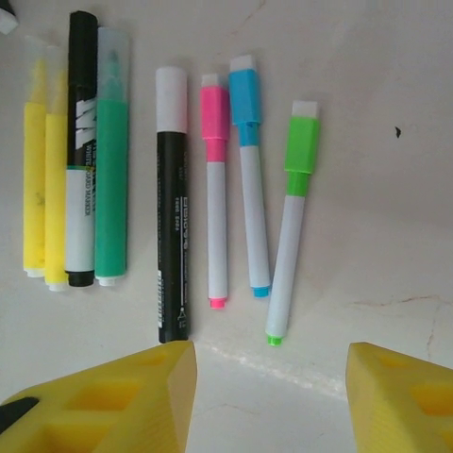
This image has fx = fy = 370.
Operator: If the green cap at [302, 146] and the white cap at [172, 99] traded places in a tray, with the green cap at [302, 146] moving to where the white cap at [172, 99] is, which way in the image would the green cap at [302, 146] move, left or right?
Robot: Left.
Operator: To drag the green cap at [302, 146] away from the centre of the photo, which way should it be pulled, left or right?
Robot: Right.
